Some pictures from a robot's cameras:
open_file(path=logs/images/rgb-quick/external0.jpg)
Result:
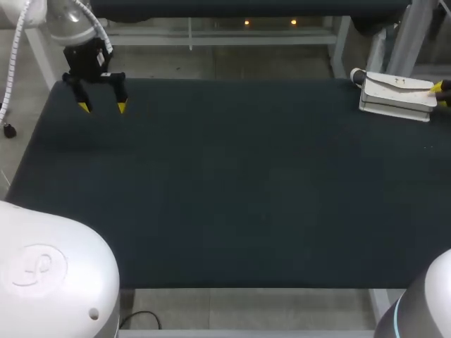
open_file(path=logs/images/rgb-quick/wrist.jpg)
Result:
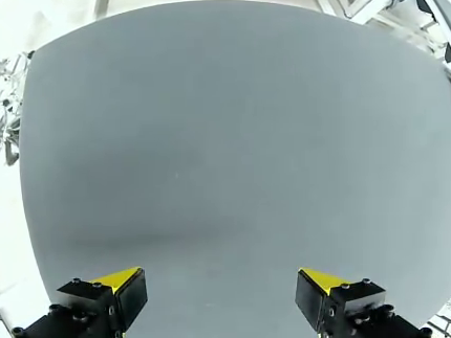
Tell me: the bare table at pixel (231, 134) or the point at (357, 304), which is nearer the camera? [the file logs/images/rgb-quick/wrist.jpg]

The point at (357, 304).

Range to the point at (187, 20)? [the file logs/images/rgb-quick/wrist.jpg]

Around 24.8 centimetres.

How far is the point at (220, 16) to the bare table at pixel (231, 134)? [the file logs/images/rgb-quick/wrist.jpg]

Around 17.6 centimetres.

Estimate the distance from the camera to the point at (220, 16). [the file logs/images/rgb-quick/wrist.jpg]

Around 25.5 centimetres.

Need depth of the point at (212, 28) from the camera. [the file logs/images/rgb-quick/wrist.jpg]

Around 25.1 centimetres.

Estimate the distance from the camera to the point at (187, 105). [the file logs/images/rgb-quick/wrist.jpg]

Around 24.1 centimetres.

